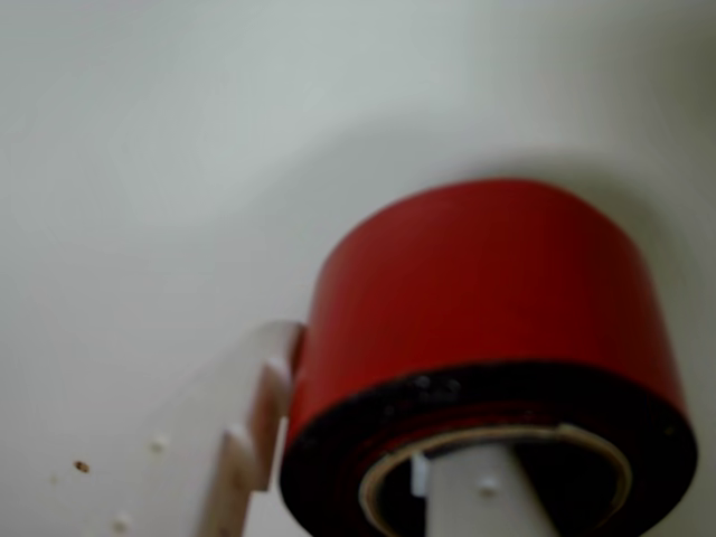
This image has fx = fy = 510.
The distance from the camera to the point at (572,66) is 0.123 meters.
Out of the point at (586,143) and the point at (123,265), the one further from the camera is the point at (123,265).
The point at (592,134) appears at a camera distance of 0.130 meters.
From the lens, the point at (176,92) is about 0.138 meters away.
